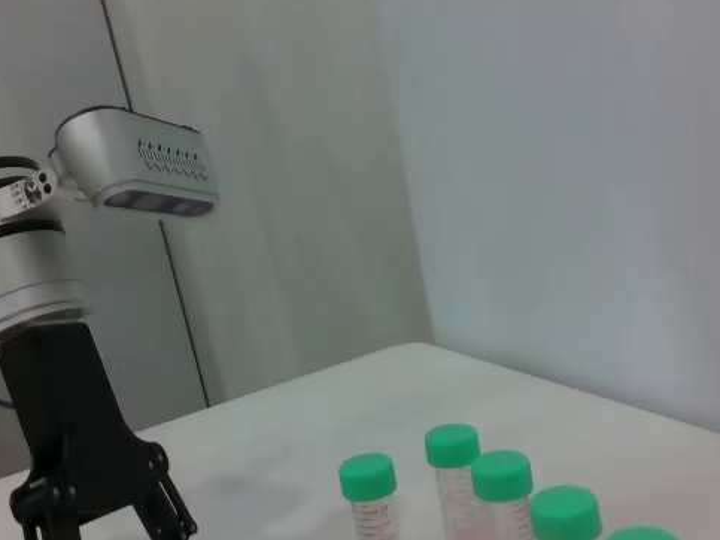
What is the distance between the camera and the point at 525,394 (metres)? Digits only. 0.747
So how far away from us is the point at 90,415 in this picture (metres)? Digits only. 0.420
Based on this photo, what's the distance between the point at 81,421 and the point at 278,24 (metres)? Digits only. 0.968
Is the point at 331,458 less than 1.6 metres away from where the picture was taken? Yes.
